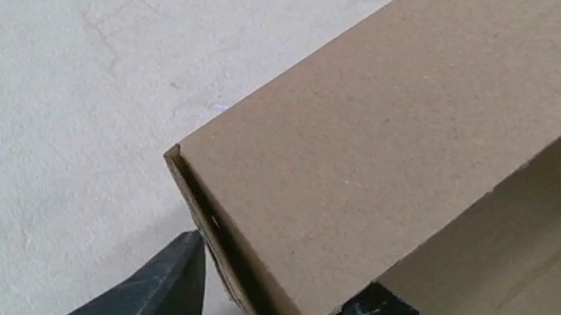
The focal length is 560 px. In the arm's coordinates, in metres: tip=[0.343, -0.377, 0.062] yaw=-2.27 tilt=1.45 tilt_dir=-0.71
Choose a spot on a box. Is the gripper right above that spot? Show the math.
Box: at (494, 152)
Where the gripper would land: (261, 248)
Error right in the picture ≈ 0.045 m
Error up in the picture ≈ -0.005 m, after correcting for the viewing angle (in raw pixels, the point is above the landing spot)
Picture right, in the arm's axes = (cos(yaw), sin(yaw)) = (cos(-2.27), sin(-2.27)) = (-0.644, -0.765)
Picture up, in the arm's axes = (-sin(yaw), cos(yaw)) = (0.765, -0.644)
Move = error right × picture right + error up × picture up = 0.045 × (-0.644, -0.765) + (-0.005) × (0.765, -0.644) = (-0.033, -0.031) m
New position = tip + move = (0.343, -0.377) + (-0.033, -0.031) = (0.310, -0.408) m
Distance to move = √((-0.033)² + (-0.031)²) = 0.045 m
Lined up (within 0.02 m)? 0.045 ≥ 0.02, so no
